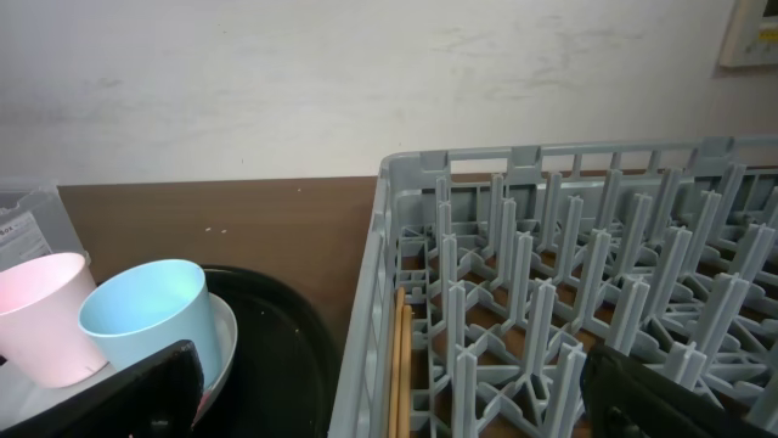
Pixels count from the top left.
Query: Which side of the fingers is the pink cup at x=28, y=315 on, and how far over, in millimeters? A rough figure will do.
Result: left: 235 millimetres
Query: Determine whether the blue cup at x=144, y=312 is positioned to the right of the gripper in the frame.
Result: no
Query: Measured only along the gripper's pointing direction, how far away from the fingertips is the blue cup at x=144, y=312, in millimeters? A rough figure will do.
Result: 156 millimetres
